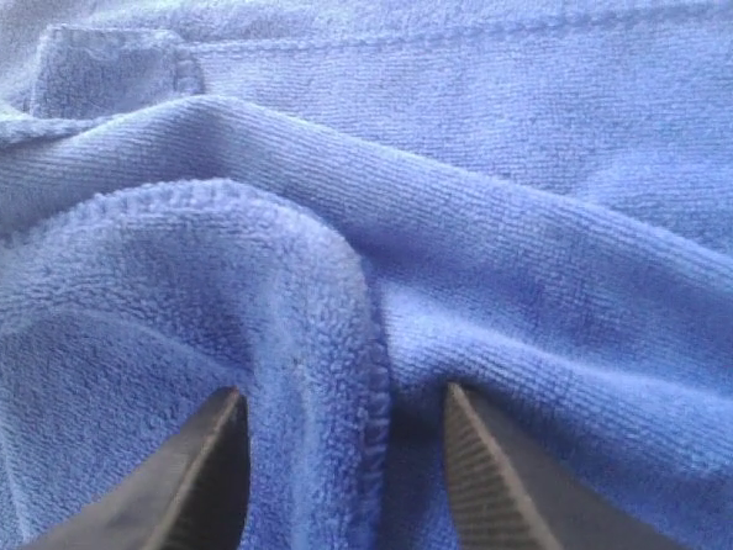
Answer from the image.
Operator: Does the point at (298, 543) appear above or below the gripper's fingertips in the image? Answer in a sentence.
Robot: The point at (298, 543) appears below the gripper's fingertips in the image.
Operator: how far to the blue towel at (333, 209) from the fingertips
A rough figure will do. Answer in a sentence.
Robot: The blue towel at (333, 209) lies roughly 4 centimetres from the fingertips.
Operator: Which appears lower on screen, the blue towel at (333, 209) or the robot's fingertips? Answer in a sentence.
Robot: In the 2D image, the robot's fingertips appear lower than the blue towel at (333, 209).
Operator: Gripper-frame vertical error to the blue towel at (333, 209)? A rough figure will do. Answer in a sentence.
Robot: The up/down move of the end effector in its own frame that lines it up with the blue towel at (333, 209) is 4 centimetres up.
